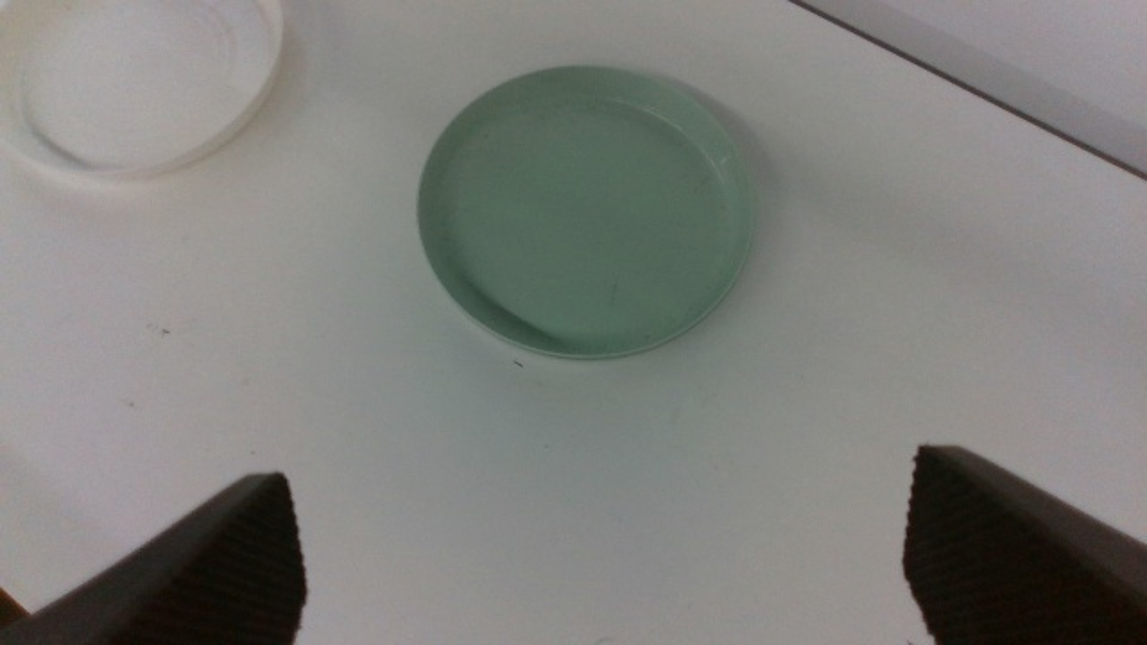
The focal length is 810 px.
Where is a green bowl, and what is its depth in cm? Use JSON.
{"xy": [588, 205], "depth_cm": 46.7}
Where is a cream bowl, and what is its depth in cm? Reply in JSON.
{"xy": [146, 81], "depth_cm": 49.8}
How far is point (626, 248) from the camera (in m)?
0.46
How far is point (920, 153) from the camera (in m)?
0.48
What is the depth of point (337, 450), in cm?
42.0
